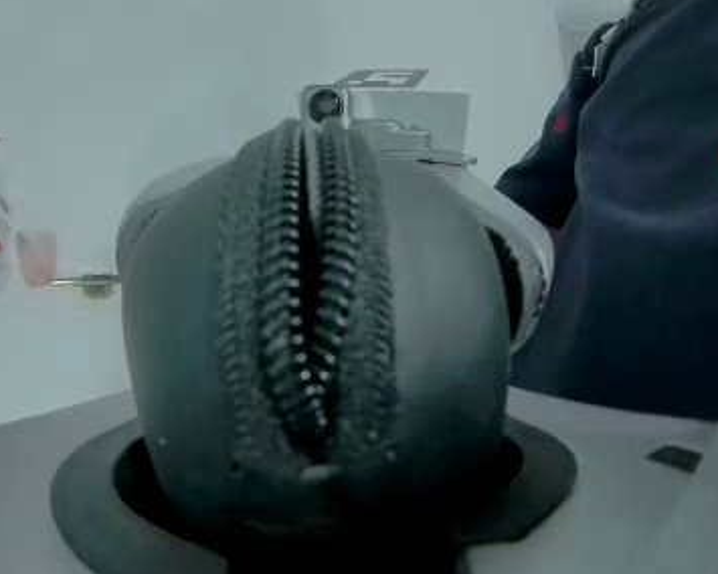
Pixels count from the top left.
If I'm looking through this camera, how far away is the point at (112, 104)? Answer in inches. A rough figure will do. 15 in from the camera.
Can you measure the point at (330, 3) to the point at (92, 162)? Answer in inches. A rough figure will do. The distance is about 24 in.
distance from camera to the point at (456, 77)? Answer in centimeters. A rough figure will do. Maybe 77 cm.
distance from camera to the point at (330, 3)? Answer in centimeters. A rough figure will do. Looks like 48 cm.
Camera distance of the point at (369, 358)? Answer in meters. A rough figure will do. Approximately 0.06 m.
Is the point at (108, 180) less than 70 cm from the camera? yes
